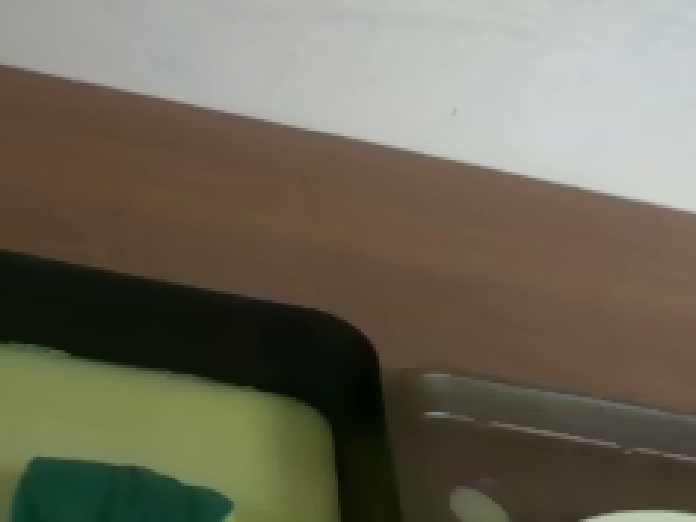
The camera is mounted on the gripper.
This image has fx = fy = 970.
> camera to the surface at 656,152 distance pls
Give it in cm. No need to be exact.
66 cm.
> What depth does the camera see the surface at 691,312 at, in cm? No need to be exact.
56 cm.
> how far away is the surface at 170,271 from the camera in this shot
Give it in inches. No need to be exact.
18 in.
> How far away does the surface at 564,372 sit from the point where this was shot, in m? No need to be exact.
0.47 m.
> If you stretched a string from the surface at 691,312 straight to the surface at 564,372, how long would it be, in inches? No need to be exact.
5 in.
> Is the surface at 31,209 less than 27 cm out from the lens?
No.
